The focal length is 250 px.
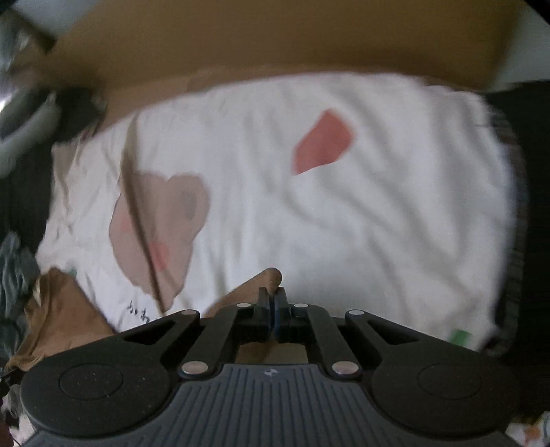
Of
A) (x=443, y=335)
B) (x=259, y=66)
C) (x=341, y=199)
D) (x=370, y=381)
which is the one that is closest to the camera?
(x=370, y=381)

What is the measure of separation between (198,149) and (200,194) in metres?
0.063

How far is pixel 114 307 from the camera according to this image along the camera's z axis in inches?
11.74

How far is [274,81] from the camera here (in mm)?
288

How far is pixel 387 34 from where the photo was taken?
7.98 inches

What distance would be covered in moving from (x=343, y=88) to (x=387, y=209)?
148 millimetres

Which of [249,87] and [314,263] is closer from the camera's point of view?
[314,263]

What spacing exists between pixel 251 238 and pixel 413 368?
8.16 inches

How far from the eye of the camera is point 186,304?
258 mm

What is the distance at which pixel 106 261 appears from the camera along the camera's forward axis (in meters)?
0.316

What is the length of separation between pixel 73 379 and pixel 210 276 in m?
0.215

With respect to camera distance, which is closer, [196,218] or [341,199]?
[341,199]

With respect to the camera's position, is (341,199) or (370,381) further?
(341,199)

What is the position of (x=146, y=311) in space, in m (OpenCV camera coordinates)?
(-0.150, 0.088, 0.275)

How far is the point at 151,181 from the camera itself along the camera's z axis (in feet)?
1.025

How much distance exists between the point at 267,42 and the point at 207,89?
124mm

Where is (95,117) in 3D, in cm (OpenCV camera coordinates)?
(-40.1, -27.1, 43.8)

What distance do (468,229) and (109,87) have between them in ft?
2.315

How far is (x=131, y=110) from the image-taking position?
417 millimetres

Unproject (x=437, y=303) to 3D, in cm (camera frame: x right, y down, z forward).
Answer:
(13.6, 5.5, 18.0)

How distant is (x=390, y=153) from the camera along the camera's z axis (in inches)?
8.55

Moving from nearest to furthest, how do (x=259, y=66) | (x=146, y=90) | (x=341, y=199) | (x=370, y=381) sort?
(x=370, y=381)
(x=341, y=199)
(x=259, y=66)
(x=146, y=90)

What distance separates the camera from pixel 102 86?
0.437 metres
